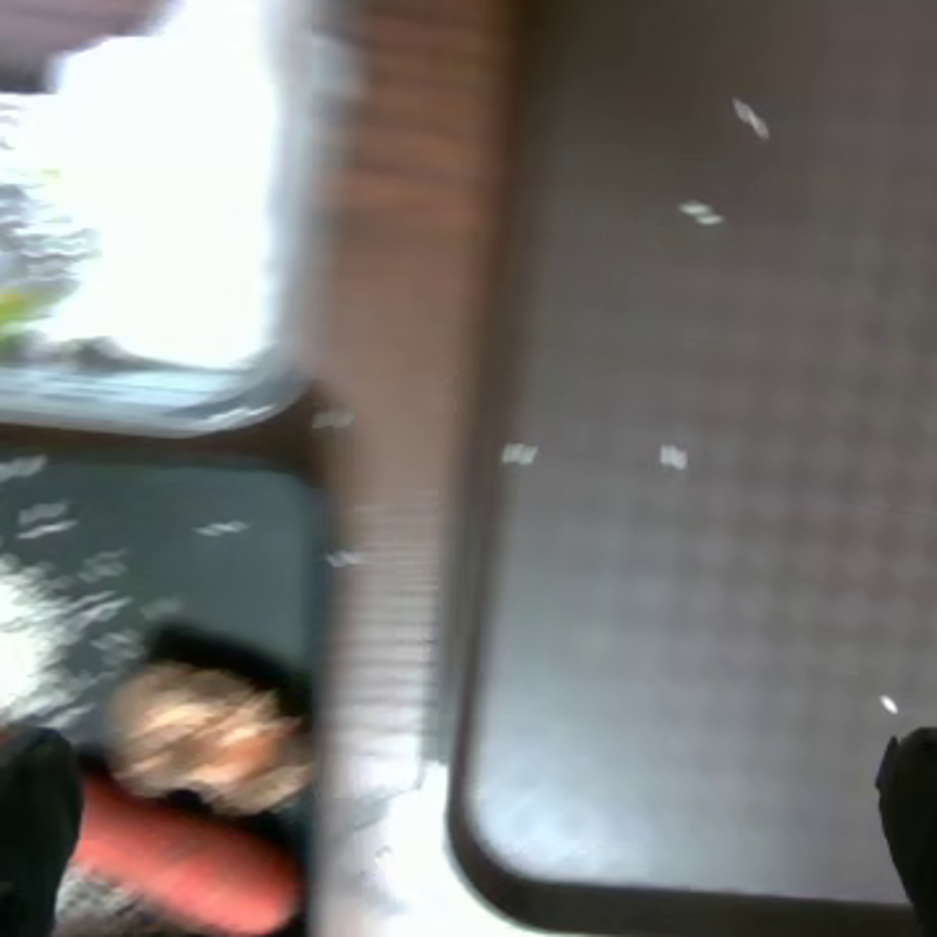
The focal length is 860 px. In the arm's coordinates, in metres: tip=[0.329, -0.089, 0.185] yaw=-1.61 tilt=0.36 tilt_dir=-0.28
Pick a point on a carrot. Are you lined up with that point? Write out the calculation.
Carrot: at (203, 870)
Going straight down, the gripper lands at: (432, 514)
Error right in the image ≈ -0.074 m
Error up in the image ≈ -0.111 m
Image right, in the arm's axes = (cos(yaw), sin(yaw)) = (cos(-1.61), sin(-1.61)) = (-0.039, -0.999)
Image up, in the arm's axes = (-sin(yaw), cos(yaw)) = (0.999, -0.039)
Move = error right · image right + error up · image up = -0.074 · (-0.039, -0.999) + (-0.111) · (0.999, -0.039) = (-0.108, 0.078) m
New position = tip + move = (0.329, -0.089) + (-0.108, 0.078) = (0.221, -0.011) m
Length of the move = √((-0.108)² + 0.078²) = 0.133 m
Lined up (within 0.02 m)? 0.133 ≥ 0.02, so no
